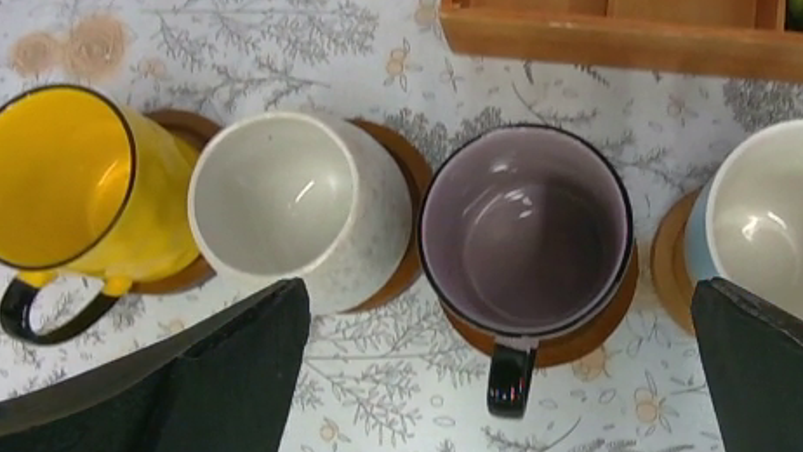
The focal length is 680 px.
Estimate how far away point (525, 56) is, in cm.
38.6
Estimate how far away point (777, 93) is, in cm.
37.5
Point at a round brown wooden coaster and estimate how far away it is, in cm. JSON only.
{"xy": [414, 164], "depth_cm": 37.7}
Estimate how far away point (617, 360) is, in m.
0.356
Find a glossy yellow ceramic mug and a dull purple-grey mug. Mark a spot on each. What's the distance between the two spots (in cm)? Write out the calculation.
Glossy yellow ceramic mug: pixel (73, 185), depth ≈ 36.4 cm
Dull purple-grey mug: pixel (525, 211), depth ≈ 36.5 cm
Gap across the image ≈ 24.5 cm
Depth gap = 36.5 − 36.4 = 0.1 cm
Distance = √(gap across the image² + depth gap²) = √(24.5² + 0.1²) = 24.5 cm
